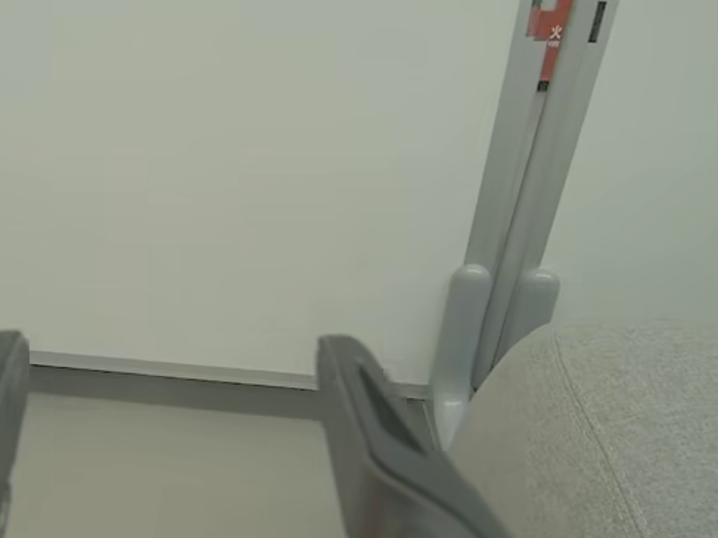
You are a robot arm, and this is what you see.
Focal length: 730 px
From where the picture was taken, the surface at <522, 358> is about 53 cm away.
The range from the camera to the surface at <317, 58> is 71 cm.
The distance between the camera and the surface at <305, 124> comes out to 74 cm.
The actual distance between the surface at <244, 89> and the surface at <395, 512> is close to 67 cm.
